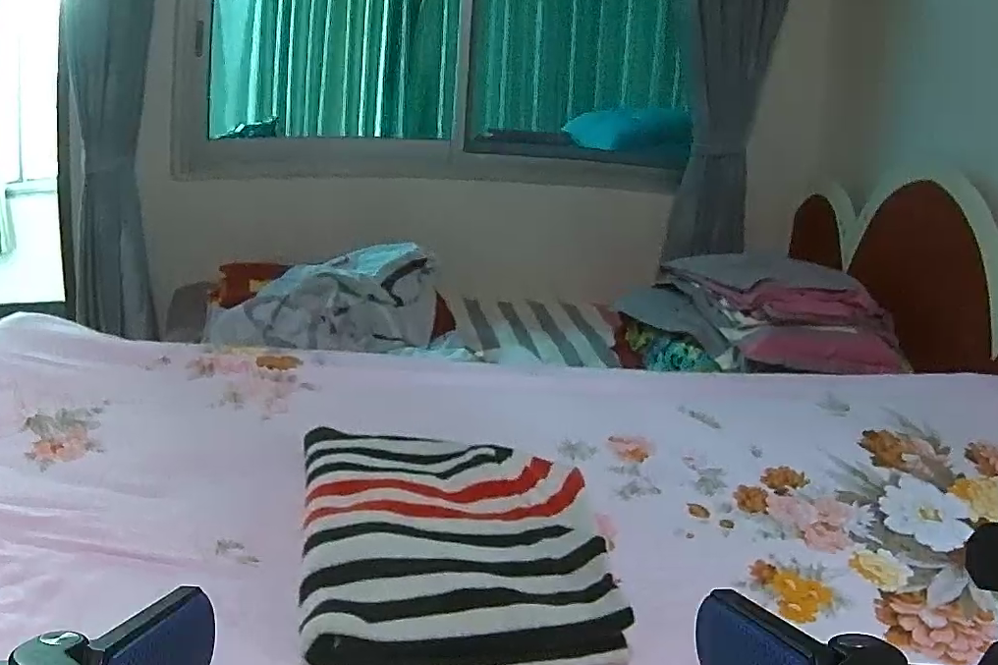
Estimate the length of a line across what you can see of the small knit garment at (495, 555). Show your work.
Physical size ≈ 21.1 cm
Edges: (304, 549), (607, 559)
Size in pixels = √((607 - 304)² + (559 - 549)²) = 303 px
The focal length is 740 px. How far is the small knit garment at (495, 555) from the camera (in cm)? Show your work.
Depth = focal length × physical size / size in pixels = 740 × 21.1 / 303 = 51.5 cm
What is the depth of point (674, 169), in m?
2.25
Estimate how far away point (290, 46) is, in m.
2.08
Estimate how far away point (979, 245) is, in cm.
138.7
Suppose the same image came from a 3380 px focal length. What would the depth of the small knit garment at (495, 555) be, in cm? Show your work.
Depth = focal length × physical size / size in pixels = 3380 × 21.1 / 303 = 235.4 cm
